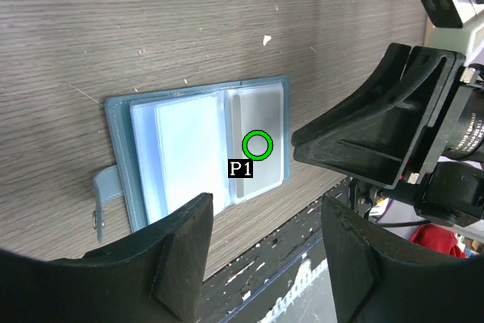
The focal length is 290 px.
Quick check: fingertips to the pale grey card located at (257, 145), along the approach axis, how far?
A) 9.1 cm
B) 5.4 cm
A

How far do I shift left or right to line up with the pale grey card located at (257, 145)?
0.9 cm left.

